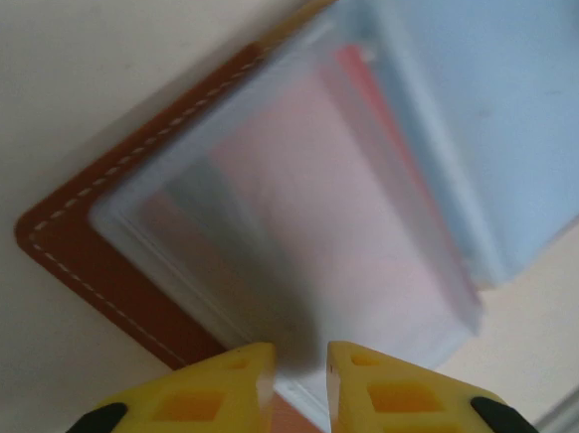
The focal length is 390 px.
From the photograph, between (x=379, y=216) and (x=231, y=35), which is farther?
(x=379, y=216)

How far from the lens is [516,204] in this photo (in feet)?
0.38

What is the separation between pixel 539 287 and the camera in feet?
0.49

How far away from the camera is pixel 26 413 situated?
0.272 feet

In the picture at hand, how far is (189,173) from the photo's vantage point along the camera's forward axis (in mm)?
78

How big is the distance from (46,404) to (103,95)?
67 millimetres

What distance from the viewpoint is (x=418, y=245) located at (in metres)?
0.11

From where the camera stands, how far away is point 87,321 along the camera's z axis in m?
0.08

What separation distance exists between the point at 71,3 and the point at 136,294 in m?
0.06

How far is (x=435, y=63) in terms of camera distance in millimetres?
91

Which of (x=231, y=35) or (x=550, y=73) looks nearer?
(x=231, y=35)

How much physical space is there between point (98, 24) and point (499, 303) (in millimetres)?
148

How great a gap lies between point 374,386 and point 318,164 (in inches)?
1.84

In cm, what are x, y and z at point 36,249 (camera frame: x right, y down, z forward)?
(-4.8, 0.6, 7.4)

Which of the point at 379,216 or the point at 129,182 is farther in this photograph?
the point at 379,216

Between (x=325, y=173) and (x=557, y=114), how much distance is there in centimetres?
7.5

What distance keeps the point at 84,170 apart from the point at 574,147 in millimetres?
134

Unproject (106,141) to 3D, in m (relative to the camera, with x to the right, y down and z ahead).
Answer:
(-0.035, -0.014, 0.075)

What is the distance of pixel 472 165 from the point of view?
10.5cm

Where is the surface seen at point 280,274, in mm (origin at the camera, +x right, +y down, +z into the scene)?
(-2, 14, 92)

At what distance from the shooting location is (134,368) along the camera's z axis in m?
0.09
